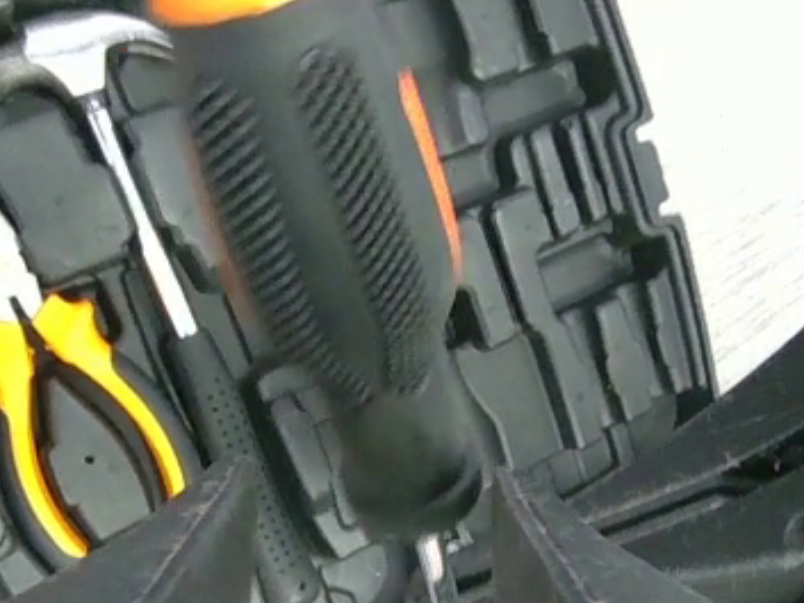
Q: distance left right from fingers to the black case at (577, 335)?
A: That's 8.1 centimetres right.
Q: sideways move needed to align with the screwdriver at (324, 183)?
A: About 0.4 centimetres left, I think.
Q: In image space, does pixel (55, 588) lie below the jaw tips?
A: Yes.
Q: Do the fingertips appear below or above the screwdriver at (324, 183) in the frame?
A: The fingertips appear below the screwdriver at (324, 183) in the frame.
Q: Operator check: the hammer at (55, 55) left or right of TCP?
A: left
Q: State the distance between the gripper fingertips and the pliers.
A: 16.7 centimetres, roughly.
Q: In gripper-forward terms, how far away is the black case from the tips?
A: 16.8 centimetres ahead.
